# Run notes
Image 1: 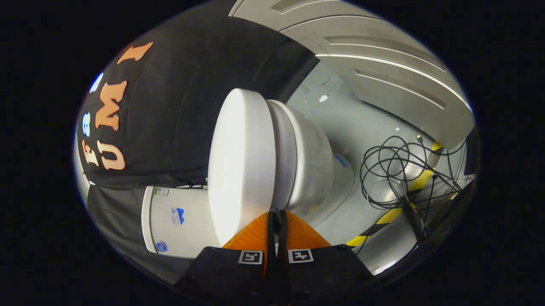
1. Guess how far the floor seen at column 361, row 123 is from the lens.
Estimated at 400 mm.
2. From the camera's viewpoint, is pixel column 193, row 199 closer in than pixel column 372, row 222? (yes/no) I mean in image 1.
no
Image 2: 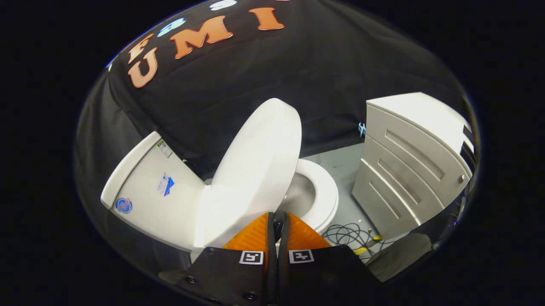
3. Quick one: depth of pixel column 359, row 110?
I'd say 928 mm.
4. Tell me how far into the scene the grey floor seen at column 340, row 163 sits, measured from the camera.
I'd say 854 mm.
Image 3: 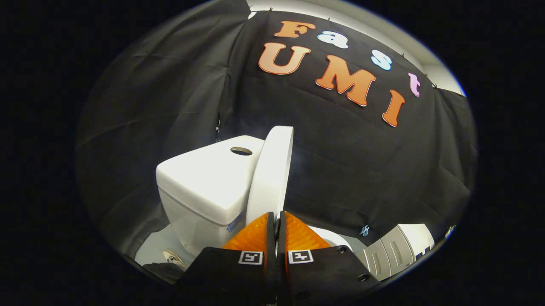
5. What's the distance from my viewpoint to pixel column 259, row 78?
Roughly 861 mm.
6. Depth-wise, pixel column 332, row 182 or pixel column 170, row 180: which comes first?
Pixel column 170, row 180 is closer to the camera.
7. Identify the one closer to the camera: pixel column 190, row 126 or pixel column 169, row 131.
Pixel column 169, row 131, it seems.
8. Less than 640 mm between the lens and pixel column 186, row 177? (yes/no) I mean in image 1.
no
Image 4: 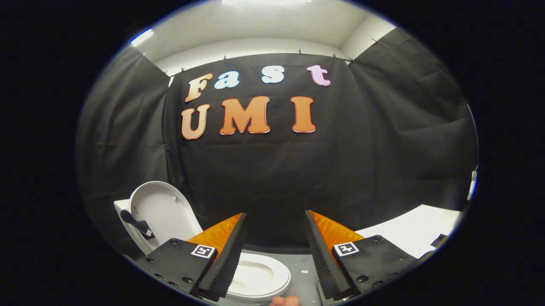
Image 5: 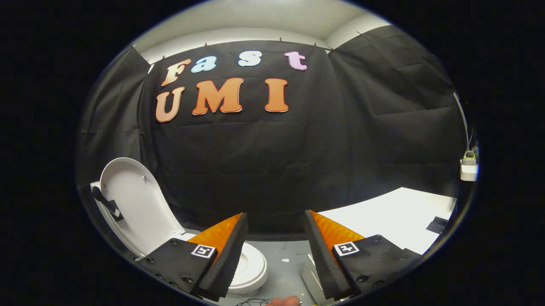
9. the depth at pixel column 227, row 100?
About 927 mm from the camera.
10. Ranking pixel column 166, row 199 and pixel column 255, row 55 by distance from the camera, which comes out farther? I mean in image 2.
Farther: pixel column 255, row 55
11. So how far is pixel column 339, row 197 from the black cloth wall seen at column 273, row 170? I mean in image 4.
Roughly 559 mm in a straight line.
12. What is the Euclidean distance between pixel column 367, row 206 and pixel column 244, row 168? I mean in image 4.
1068 mm
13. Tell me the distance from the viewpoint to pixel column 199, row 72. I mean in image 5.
That's 886 mm.
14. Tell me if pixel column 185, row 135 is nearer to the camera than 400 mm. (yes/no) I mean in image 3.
no
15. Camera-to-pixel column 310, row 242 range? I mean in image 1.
Estimated at 81 mm.
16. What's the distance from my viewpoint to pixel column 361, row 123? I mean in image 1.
That's 401 mm.
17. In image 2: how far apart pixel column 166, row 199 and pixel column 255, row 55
Estimated: 917 mm.
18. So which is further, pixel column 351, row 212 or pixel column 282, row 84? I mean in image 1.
Probably pixel column 282, row 84.
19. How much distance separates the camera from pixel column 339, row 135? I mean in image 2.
Close to 1059 mm.
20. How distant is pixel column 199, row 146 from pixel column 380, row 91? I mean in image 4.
Somewhere around 1697 mm.
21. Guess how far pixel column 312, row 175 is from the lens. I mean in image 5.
It's about 1019 mm away.
